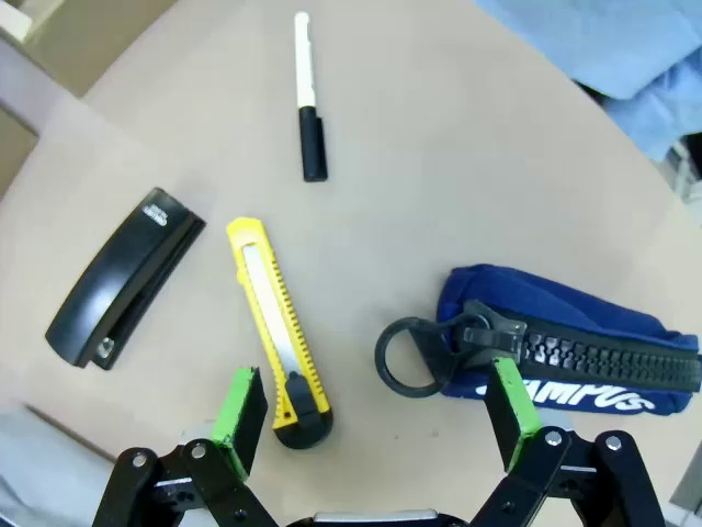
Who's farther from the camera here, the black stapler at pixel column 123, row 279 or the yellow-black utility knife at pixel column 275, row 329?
the yellow-black utility knife

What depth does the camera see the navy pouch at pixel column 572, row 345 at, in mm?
184 mm

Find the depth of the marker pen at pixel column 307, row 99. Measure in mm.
249 mm

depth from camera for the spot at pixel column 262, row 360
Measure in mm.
238 mm

